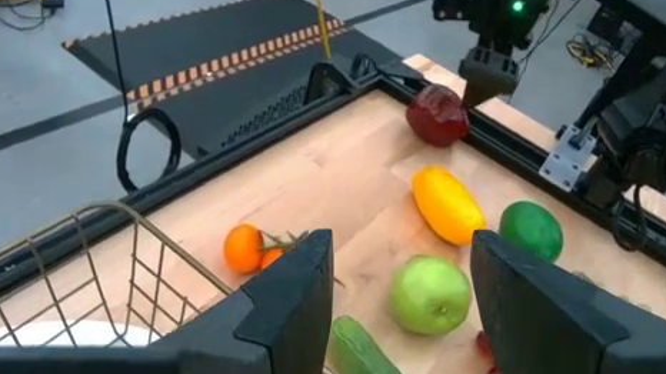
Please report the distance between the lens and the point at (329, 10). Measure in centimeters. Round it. 296 cm
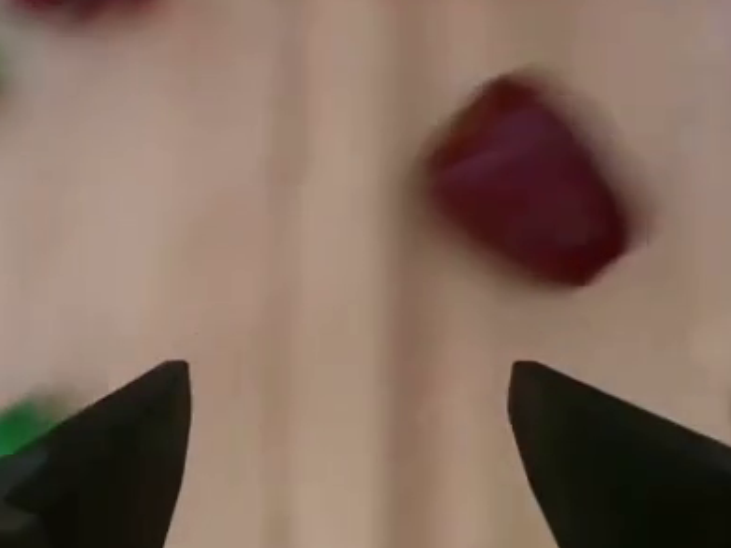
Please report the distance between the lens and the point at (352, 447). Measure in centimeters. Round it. 26 cm
